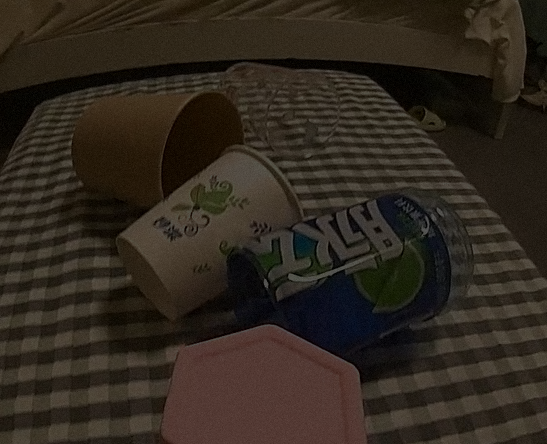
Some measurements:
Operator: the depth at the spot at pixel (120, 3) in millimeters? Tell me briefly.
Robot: 1237 mm or so.
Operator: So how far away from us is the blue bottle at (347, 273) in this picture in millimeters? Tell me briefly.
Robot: About 187 mm.
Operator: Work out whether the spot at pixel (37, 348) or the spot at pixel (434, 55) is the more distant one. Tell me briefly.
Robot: The spot at pixel (434, 55), I'd say.
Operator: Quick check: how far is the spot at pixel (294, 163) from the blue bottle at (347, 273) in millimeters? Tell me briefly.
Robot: Close to 199 mm.
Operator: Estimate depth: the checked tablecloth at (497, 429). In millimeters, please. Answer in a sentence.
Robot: It's about 196 mm away.
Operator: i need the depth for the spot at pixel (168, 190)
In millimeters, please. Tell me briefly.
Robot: Maybe 316 mm.
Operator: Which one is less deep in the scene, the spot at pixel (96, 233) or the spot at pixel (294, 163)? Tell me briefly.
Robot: the spot at pixel (96, 233)
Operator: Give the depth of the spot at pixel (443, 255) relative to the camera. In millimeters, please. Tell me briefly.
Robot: Close to 208 mm.
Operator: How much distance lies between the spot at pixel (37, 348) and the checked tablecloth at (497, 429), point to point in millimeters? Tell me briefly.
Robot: Estimated: 243 mm.
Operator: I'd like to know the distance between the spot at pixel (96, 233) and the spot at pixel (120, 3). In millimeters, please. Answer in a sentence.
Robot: My estimate is 1204 mm.
